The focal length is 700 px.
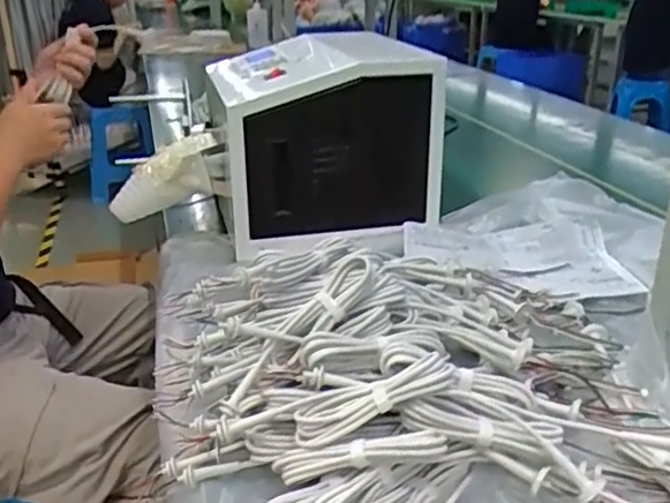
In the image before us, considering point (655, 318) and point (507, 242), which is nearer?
point (655, 318)

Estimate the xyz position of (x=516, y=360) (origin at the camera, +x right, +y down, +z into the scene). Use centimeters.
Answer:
(16.5, 9.9, 64.1)

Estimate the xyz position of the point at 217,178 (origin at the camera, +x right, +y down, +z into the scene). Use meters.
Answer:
(-0.174, -0.108, 1.042)

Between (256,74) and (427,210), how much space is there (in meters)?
0.327

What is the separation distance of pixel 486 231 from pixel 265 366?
0.544 meters

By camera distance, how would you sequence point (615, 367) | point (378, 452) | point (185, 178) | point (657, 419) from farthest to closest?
point (185, 178)
point (615, 367)
point (657, 419)
point (378, 452)

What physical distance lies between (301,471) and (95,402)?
21.70 inches

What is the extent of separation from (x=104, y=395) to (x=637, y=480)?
28.91 inches

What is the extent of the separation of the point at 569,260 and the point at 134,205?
0.628 m

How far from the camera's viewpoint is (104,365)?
1.261m

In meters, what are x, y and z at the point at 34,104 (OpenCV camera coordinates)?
(-0.445, -0.217, 1.041)

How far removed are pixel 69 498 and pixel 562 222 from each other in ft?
2.640

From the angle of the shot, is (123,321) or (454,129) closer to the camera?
(123,321)

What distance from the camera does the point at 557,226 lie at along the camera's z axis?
1030 millimetres

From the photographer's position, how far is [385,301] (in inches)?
25.22

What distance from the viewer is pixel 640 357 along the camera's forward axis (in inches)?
26.85

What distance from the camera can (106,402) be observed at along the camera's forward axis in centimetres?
101.1

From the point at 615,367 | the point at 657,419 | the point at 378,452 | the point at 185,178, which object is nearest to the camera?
the point at 378,452

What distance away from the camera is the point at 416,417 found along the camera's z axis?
0.561 metres

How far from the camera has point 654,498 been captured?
0.561 meters

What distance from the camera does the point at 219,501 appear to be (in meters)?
0.545

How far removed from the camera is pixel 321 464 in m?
0.555

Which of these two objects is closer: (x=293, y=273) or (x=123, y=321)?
(x=293, y=273)
